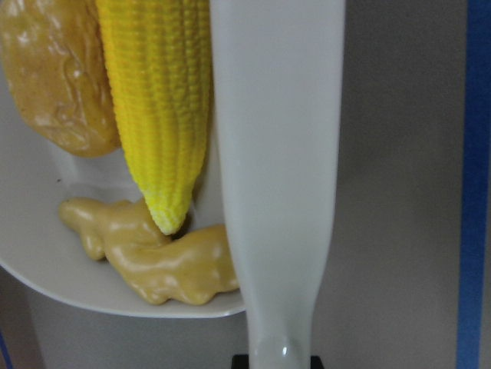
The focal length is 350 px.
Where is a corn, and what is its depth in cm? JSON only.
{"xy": [156, 40], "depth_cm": 14.4}
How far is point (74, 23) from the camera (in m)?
0.158
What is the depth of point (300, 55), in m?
0.093
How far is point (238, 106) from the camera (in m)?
0.098
